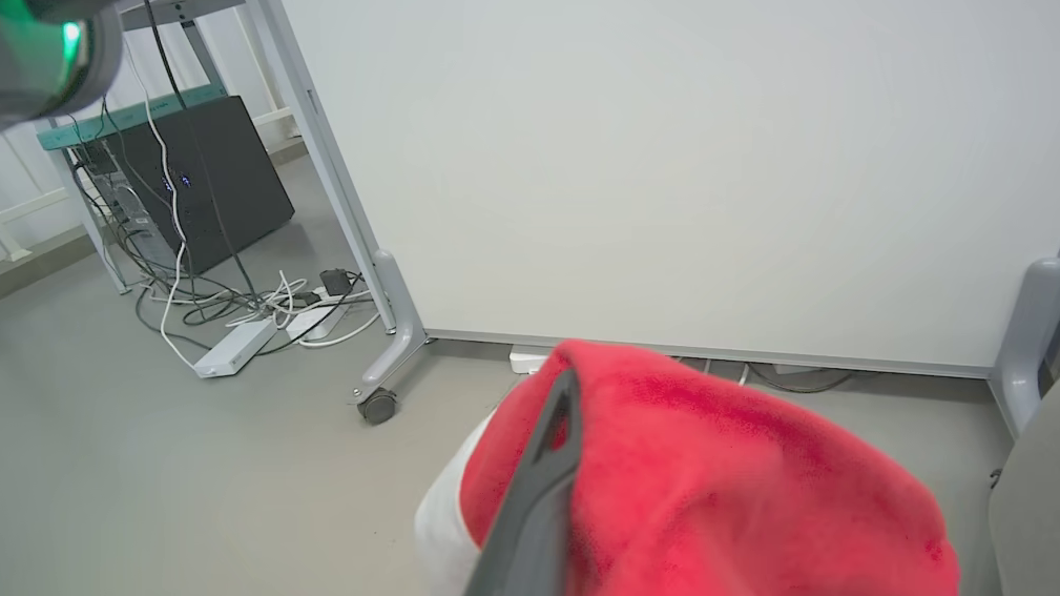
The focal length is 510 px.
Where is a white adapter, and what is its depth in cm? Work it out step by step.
Location: (231, 353)
Edges: (204, 377), (270, 320)
Apparent span = sqrt((270 - 204)^2 + (377 - 320)^2) = 87 px
Real span: about 20.3 cm
Depth = focal length * real span / apparent span = 510 * 20.3 / 87 = 119.0 cm
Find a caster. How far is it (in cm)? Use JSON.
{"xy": [380, 406], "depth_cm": 89.3}
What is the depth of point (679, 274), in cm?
74.4
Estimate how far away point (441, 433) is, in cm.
85.7
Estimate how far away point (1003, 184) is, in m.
0.55
